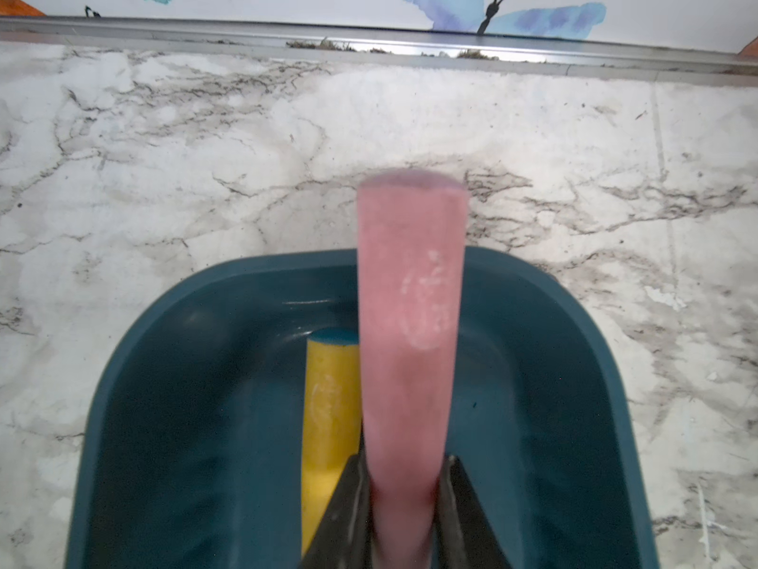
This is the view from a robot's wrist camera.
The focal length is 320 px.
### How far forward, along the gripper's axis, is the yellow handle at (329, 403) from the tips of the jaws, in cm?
About 3.0 cm

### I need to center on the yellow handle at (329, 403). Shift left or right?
Left

